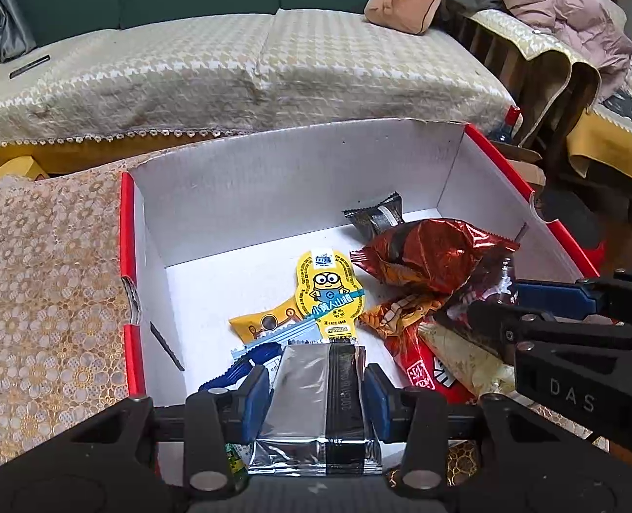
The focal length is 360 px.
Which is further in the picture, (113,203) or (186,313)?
(113,203)

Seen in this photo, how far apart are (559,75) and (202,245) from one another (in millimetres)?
1010

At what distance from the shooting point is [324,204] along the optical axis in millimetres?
312

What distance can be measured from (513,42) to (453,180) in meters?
0.760

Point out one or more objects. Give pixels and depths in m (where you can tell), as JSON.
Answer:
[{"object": "yellow Minion packet", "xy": [327, 294], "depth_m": 0.280}, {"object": "shiny red bag", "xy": [432, 255], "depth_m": 0.236}, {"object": "silver foil packet", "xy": [315, 401], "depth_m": 0.121}, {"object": "gold lace cloth", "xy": [19, 274]}]

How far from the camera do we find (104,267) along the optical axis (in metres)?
0.297

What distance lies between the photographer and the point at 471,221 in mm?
314

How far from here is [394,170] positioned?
0.309 meters

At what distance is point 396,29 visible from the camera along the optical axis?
0.993 meters

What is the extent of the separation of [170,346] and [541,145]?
1.276m

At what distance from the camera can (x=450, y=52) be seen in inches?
35.81

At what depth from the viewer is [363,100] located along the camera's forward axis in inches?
32.37

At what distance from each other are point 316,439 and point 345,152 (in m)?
0.225

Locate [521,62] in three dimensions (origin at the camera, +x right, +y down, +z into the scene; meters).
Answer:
(0.543, -0.533, 0.762)

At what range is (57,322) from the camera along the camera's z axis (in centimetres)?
25.6

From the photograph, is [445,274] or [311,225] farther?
[311,225]

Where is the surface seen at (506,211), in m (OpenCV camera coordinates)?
(0.153, -0.039, 0.265)

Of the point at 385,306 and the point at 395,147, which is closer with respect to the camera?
the point at 385,306
